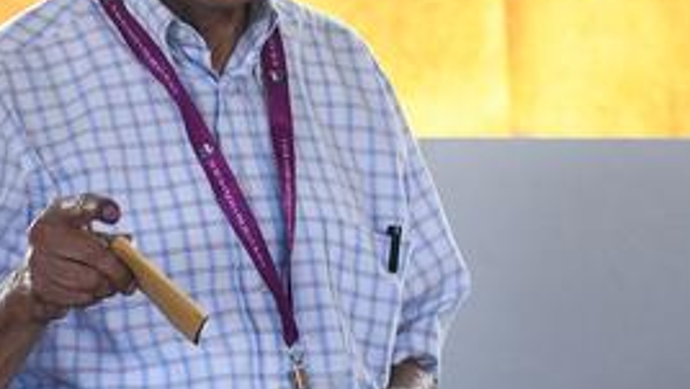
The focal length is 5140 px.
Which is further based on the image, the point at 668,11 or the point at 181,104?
the point at 668,11

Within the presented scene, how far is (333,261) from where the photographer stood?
15.5 ft

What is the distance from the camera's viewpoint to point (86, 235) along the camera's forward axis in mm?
4077

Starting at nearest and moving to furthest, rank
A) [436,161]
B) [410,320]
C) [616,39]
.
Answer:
[410,320] → [436,161] → [616,39]

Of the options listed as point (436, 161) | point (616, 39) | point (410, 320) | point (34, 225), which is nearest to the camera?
point (34, 225)

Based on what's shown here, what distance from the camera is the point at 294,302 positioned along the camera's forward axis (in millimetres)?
4618

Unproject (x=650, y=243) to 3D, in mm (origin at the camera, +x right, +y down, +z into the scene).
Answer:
(406, 65, 6838)

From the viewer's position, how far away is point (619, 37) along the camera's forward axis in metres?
8.43

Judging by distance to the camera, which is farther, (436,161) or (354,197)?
(436,161)

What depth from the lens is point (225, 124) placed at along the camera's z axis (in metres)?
4.70

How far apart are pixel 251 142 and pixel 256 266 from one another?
0.58ft

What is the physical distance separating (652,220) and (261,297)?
7.55 ft

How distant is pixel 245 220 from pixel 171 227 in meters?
0.07

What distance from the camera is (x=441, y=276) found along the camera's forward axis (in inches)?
200

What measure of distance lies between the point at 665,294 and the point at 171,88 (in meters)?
2.27

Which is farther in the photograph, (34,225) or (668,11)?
(668,11)

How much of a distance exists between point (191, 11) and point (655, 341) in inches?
86.1

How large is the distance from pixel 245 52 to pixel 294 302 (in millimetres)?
279

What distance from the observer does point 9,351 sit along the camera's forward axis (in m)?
4.28

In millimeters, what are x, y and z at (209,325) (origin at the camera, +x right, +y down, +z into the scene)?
(-119, 116, 4528)

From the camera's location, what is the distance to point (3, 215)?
4509 millimetres

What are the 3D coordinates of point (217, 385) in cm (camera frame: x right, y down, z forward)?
(-11, 17, 447)

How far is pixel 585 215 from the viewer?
683 cm
